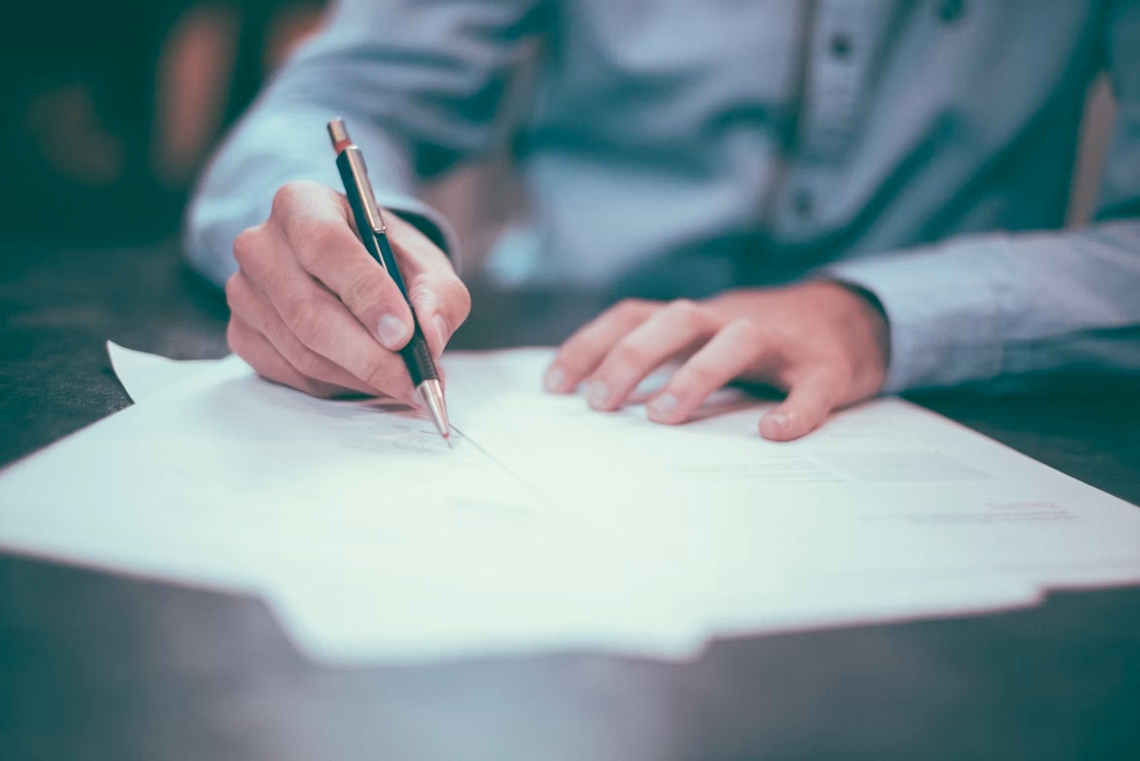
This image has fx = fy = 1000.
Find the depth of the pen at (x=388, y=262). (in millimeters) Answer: About 378 mm
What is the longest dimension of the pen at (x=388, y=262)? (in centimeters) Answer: About 13.2 cm
